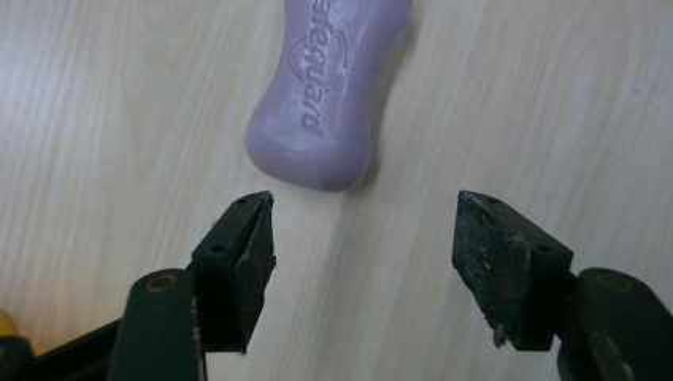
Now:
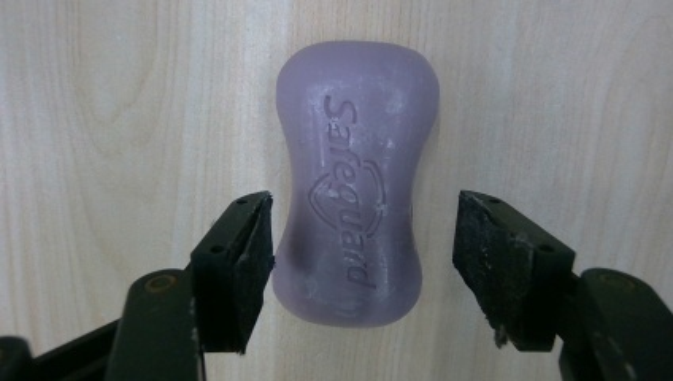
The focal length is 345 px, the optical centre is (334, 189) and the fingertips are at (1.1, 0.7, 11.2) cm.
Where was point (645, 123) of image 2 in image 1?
[594, 77]
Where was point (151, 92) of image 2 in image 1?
out of view
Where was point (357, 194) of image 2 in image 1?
[325, 55]
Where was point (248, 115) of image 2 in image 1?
[263, 14]
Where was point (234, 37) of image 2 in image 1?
out of view
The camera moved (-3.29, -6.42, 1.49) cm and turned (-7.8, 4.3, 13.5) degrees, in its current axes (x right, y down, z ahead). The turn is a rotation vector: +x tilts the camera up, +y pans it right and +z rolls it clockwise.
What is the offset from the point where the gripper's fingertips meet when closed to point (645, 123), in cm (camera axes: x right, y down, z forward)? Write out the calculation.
In image 1: (594, 77)
Lens distortion: small
Without the rotation = (594, 77) rotated by (7.8, -4.3, -13.5) degrees = (532, -27)
Shift in y = -27 - 123 = -150 px
Pixels from centre = -27 - 189 = -216 px
Depth = (focal length · move down - pixels from centre · move ahead) / shift = (345 · (-6.42) - (-216) · 1.49) / (-150) = (-2214.9 - (-321.84)) / (-150) = -1893.06 / (-150) = 12.6 cm
Right of the camera ≈ 11.5 cm
Down from the camera ≈ -2.5 cm
Offset = (right, down, depth) - fingertips = (11.5, -2.5, 12.6) - (1.1, 0.7, 11.2) = (10.4, -3.2, 1.4) cm
If I closed now, would that point be between the fingertips? no
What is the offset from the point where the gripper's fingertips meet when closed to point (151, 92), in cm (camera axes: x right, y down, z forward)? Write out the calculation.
In image 1: out of view, so can't triangulate
Depth by eye ≈ 13.0 cm
Right of the camera = (x - centre x) · depth / focal length = (151 - 334) · 13.0 / 345 = -6.9 cm
Down from the camera = (y - centre y) · depth / focal length = (92 - 189) · 13.0 / 345 = -3.7 cm
Offset = (right, down, depth) - fingertips = (-6.9, -3.7, 13.0) - (1.1, 0.7, 11.2) = (-8.0, -4.4, 1.8) cm
If I closed now, would that point be between the fingertips? no
